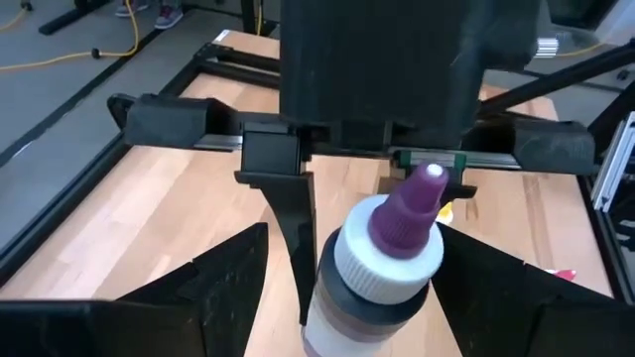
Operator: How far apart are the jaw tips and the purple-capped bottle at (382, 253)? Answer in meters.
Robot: 0.029 meters.
